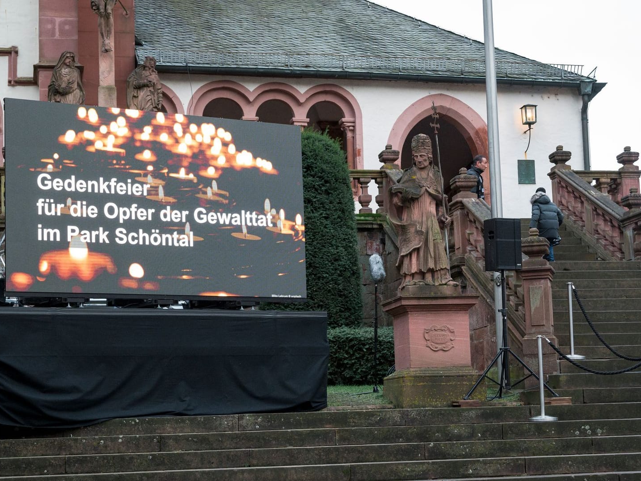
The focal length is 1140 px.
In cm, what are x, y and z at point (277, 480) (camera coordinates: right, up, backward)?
(-44, -244, -1154)

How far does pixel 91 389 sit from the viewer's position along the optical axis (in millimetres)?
12604

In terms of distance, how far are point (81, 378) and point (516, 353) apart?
19.6ft

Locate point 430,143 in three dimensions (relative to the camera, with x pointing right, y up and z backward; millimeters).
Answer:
(1436, 1273, -14890)

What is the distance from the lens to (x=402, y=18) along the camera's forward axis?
3006cm

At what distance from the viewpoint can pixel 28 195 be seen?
13139mm

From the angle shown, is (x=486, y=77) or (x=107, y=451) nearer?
(x=107, y=451)

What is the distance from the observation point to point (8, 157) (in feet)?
43.0

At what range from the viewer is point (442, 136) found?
29.6 metres

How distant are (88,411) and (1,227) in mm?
7087

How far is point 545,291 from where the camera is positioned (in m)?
15.0

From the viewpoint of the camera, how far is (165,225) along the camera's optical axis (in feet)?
45.4

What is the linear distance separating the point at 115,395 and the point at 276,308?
575 cm

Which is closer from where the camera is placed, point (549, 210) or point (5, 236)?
point (5, 236)

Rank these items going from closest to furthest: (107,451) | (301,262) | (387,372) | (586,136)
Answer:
(107,451) < (301,262) < (387,372) < (586,136)

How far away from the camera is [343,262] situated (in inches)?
740

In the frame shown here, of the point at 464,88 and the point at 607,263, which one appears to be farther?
the point at 464,88

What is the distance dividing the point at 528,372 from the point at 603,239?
5.75 m

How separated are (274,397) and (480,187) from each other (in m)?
8.11

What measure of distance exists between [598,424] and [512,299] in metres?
3.12

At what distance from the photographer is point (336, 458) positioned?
39.7 feet

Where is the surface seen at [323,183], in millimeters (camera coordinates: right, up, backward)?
(56, 969, -19266)

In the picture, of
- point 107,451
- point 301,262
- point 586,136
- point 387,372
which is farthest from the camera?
point 586,136
